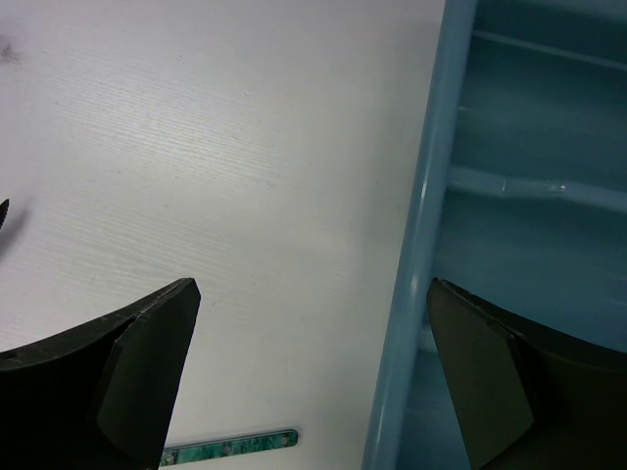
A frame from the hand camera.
How far is the teal tray @ (416, 245) from where the picture was taken? The estimated depth of the teal tray @ (416, 245) from the camera is 0.236 m.
Find the distance between pixel (319, 145) and the camera. Looking through the camera, pixel (319, 145) is about 0.331 m away.
Quick one: depth of the mottled handle @ (231, 447)? The distance from the camera to the mottled handle @ (231, 447) comes out to 0.308 m.
Give me the range from the camera to pixel (53, 246). The z-distance from the camera to pixel (53, 246) is 0.315 m.
How far away from the viewer does pixel (343, 224) sit? Along the camera's viewing axis, pixel (343, 224) is 0.328 m out.
